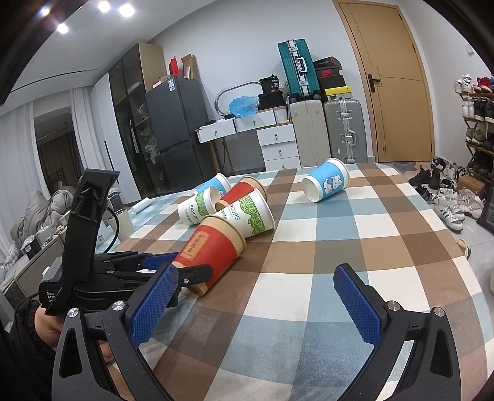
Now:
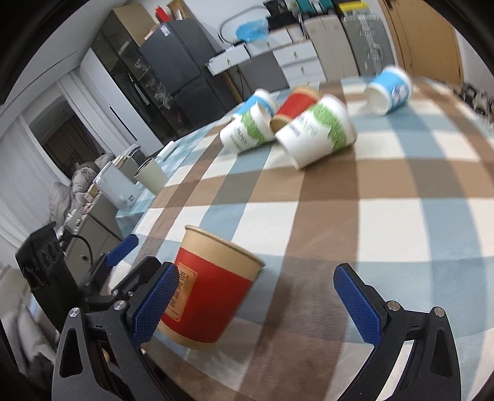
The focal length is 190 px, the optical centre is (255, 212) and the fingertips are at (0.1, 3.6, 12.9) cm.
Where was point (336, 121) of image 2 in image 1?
[255, 210]
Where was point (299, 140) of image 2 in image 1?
[226, 222]
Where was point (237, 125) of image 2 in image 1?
[192, 202]
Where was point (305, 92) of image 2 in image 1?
[250, 181]
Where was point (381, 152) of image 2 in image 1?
[295, 235]
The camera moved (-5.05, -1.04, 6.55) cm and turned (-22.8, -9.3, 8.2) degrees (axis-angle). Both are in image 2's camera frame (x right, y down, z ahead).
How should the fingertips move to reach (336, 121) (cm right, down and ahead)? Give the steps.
In image 1: (255, 210)
Lens distortion: too large to triangulate
Estimated depth ≈ 16.8 cm
Right of the camera ≈ 8.5 cm
Down from the camera ≈ -9.5 cm
From the fingertips = (right, down, depth) - fingertips = (8.5, -9.5, 16.8) - (0.1, 3.6, 12.9) = (8.4, -13.1, 3.9) cm
Between the fingers? no
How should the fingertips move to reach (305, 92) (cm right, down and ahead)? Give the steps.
In image 1: (250, 181)
Lens distortion: too large to triangulate
Estimated depth ≈ 23.4 cm
Right of the camera ≈ 7.6 cm
Down from the camera ≈ -18.0 cm
From the fingertips = (right, down, depth) - fingertips = (7.6, -18.0, 23.4) - (0.1, 3.6, 12.9) = (7.5, -21.6, 10.5) cm
Between the fingers? no
